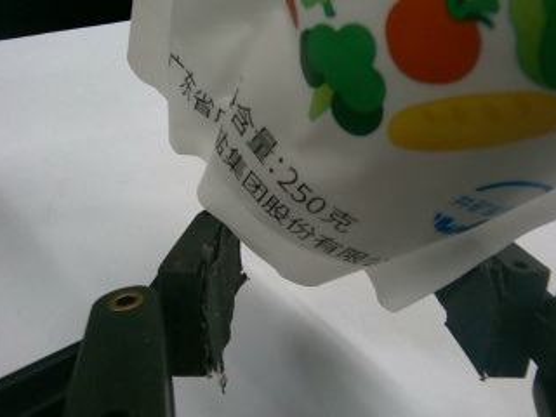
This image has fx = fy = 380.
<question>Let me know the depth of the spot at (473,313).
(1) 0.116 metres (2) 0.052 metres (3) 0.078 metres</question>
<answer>(3)</answer>
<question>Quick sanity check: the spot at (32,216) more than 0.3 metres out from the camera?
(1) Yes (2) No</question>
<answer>(2)</answer>
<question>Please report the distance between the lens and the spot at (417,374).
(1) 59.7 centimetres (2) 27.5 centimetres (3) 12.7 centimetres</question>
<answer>(3)</answer>
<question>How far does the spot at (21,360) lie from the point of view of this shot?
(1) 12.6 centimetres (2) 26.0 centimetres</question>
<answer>(1)</answer>
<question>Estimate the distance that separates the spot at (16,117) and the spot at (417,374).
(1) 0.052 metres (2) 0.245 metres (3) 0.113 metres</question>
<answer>(2)</answer>
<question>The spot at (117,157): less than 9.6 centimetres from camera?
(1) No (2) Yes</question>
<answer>(1)</answer>
